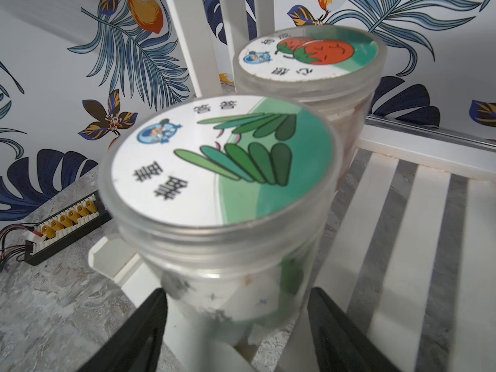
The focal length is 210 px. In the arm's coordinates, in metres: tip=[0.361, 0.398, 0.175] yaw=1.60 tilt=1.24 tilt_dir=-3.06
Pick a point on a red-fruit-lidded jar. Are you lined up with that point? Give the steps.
Red-fruit-lidded jar: at (306, 55)
Where the gripper would land if lowered vertically: (241, 300)
Gap right in the picture ≈ 0.045 m
Gap up in the picture ≈ 0.101 m
Picture right, in the arm's axes = (cos(yaw), sin(yaw)) = (cos(1.60), sin(1.60)) = (-0.029, 1.000)
Picture up, in the arm's axes = (-sin(yaw), cos(yaw)) = (-1.000, -0.029)
Move = gap right × picture right + gap up × picture up = 0.045 × (-0.029, 1.000) + 0.101 × (-1.000, -0.029) = (-0.102, 0.042) m
New position = tip + move = (0.361, 0.398) + (-0.102, 0.042) = (0.259, 0.440) m
Length of the move = √((-0.102)² + 0.042²) = 0.110 m
Lined up (within 0.02 m)? 0.110 ≥ 0.02, so no
